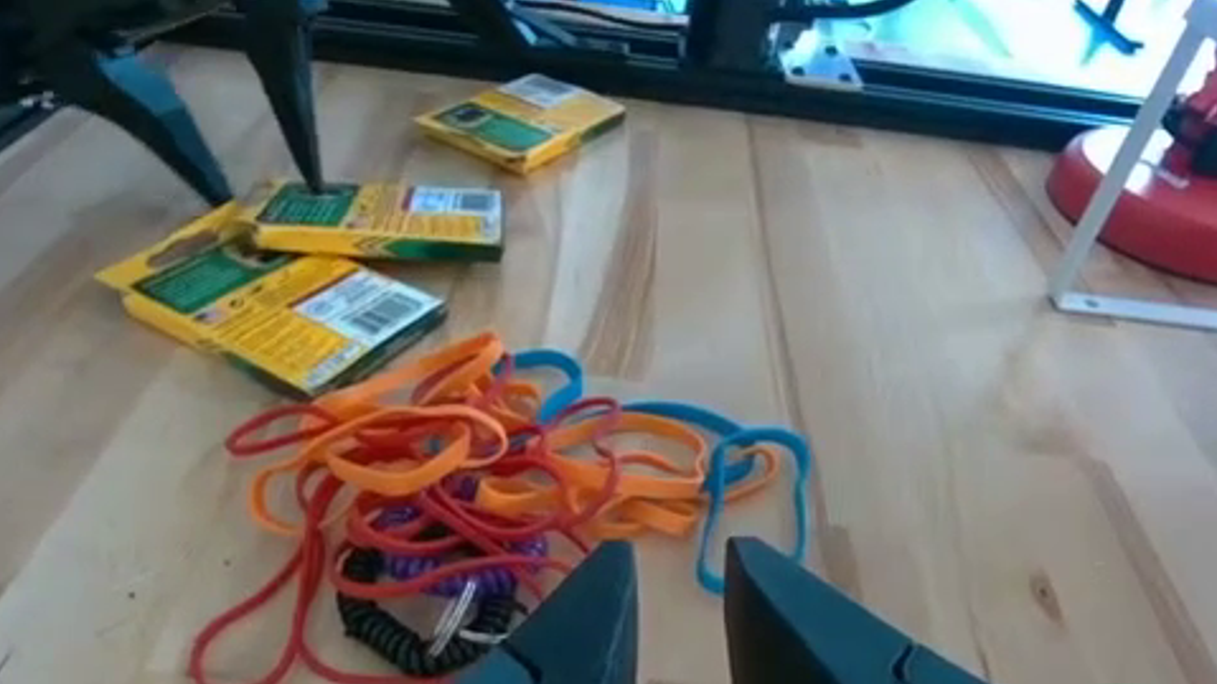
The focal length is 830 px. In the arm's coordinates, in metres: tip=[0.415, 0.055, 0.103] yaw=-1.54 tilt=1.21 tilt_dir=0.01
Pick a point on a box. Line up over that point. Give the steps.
Box: pixel (359, 219)
Going straight down, the gripper lands: below the picture
Gap right in the picture ≈ -0.115 m
Gap up in the picture ≈ 0.252 m
Picture right, in the arm's axes = (cos(yaw), sin(yaw)) = (cos(-1.54), sin(-1.54)) = (0.031, -1.000)
Picture up, in the arm's axes = (-sin(yaw), cos(yaw)) = (1.000, 0.031)
Move = gap right · picture right + gap up · picture up = -0.115 · (0.031, -1.000) + 0.252 · (1.000, 0.031) = (0.248, 0.123) m
Goal = tip + move = (0.415, 0.055) + (0.248, 0.123) = (0.663, 0.178) m
Distance to move = √(0.248² + 0.123²) = 0.277 m
Lined up before the move (within 0.02 m)? 0.277 ≥ 0.02, so no
